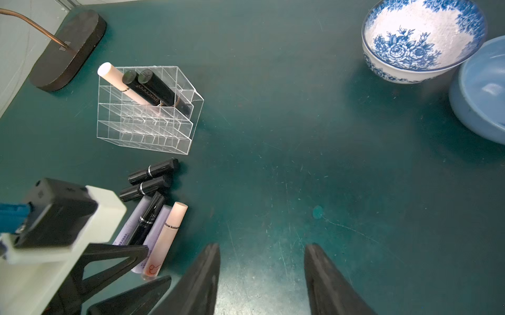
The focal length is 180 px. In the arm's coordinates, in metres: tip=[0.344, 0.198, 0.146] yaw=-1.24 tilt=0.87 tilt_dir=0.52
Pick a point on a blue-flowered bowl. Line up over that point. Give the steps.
Blue-flowered bowl: at (420, 41)
Going straight down, the gripper lands at: (281, 241)
Gap right in the image ≈ 0.197 m
Gap up in the image ≈ 0.233 m
Image right, in the arm's axes = (cos(yaw), sin(yaw)) = (cos(-1.24), sin(-1.24)) = (0.325, -0.946)
Image up, in the arm's axes = (-sin(yaw), cos(yaw)) = (0.946, 0.325)
Move = gap right · image right + gap up · image up = 0.197 · (0.325, -0.946) + 0.233 · (0.946, 0.325) = (0.284, -0.111) m
Target = tip + move = (0.344, 0.198) + (0.284, -0.111) = (0.628, 0.087) m
Distance to move = √(0.284² + (-0.111)²) = 0.305 m
Lined up before the move (within 0.02 m)? 0.305 ≥ 0.02, so no
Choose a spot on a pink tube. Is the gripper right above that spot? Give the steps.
Pink tube: at (117, 82)
Going straight down, the gripper lands at: (281, 241)
Gap right in the image ≈ -0.194 m
Gap up in the image ≈ 0.173 m
Image right, in the arm's axes = (cos(yaw), sin(yaw)) = (cos(-1.24), sin(-1.24)) = (0.325, -0.946)
Image up, in the arm's axes = (-sin(yaw), cos(yaw)) = (0.946, 0.325)
Move = gap right · image right + gap up · image up = -0.194 · (0.325, -0.946) + 0.173 · (0.946, 0.325) = (0.101, 0.240) m
Target = tip + move = (0.344, 0.198) + (0.101, 0.240) = (0.445, 0.438) m
Distance to move = √(0.101² + 0.240²) = 0.260 m
Lined up (within 0.02 m)? 0.260 ≥ 0.02, so no
